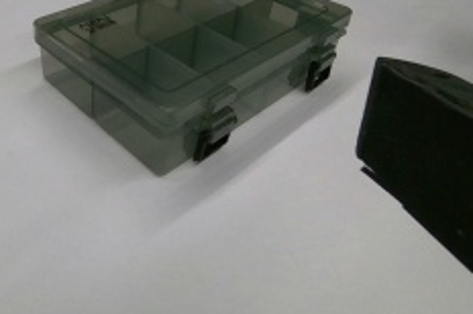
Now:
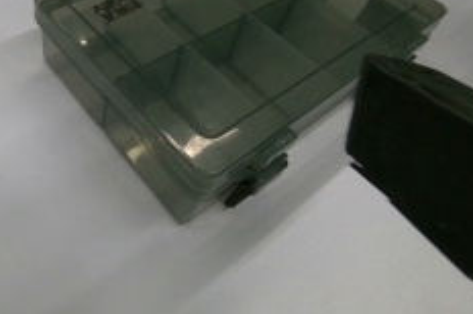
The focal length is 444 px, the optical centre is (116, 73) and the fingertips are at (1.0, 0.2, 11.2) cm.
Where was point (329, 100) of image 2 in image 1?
[260, 69]
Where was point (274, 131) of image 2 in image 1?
[216, 84]
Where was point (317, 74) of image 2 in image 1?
[247, 53]
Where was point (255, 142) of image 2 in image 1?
[203, 90]
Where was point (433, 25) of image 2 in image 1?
[342, 21]
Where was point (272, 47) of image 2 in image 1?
[219, 45]
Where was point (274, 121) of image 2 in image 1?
[216, 79]
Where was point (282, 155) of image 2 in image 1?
[228, 107]
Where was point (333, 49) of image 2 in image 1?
[260, 39]
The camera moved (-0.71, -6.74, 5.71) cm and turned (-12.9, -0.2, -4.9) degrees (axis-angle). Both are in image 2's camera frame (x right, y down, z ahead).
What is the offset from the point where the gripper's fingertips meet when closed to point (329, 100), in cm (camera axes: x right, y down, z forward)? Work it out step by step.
Match in image 1: (260, 69)
Lens distortion: small
Without the rotation = (260, 69) rotated by (12.9, 0.2, 4.9) degrees = (269, -20)
Shift in y = -20 - 100 = -120 px
Pixels from centre = -20 - 73 = -93 px
Depth = (focal length * move down - pixels from centre * move ahead) / shift = (444 * (-6.74) - (-93) * 5.71) / (-120) = (-2992.56 - (-531.03)) / (-120) = -2461.53 / (-120) = 20.5 cm
Right of the camera = (x - centre x) * depth / focal length = (329 - 116) * 20.5 / 444 = 9.8 cm
Down from the camera = (y - centre y) * depth / focal length = (100 - 73) * 20.5 / 444 = 1.2 cm
Offset = (right, down, depth) - fingertips = (9.8, 1.2, 20.5) - (1.0, 0.2, 11.2) = (8.8, 1.0, 9.3) cm
Between the fingers? no
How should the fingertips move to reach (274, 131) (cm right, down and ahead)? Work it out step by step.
Match in image 1: (216, 84)
Lens distortion: small
Without the rotation = (216, 84) rotated by (12.9, 0.2, 4.9) degrees = (222, -8)
Shift in y = -8 - 131 = -139 px
Pixels from centre = -8 - 73 = -81 px
Depth = (focal length * move down - pixels from centre * move ahead) / shift = (444 * (-6.74) - (-81) * 5.71) / (-139) = (-2992.56 - (-462.51)) / (-139) = -2530.05 / (-139) = 18.2 cm
Right of the camera = (x - centre x) * depth / focal length = (274 - 116) * 18.2 / 444 = 6.5 cm
Down from the camera = (y - centre y) * depth / focal length = (131 - 73) * 18.2 / 444 = 2.4 cm
Offset = (right, down, depth) - fingertips = (6.5, 2.4, 18.2) - (1.0, 0.2, 11.2) = (5.5, 2.2, 7.0) cm
Between the fingers? no
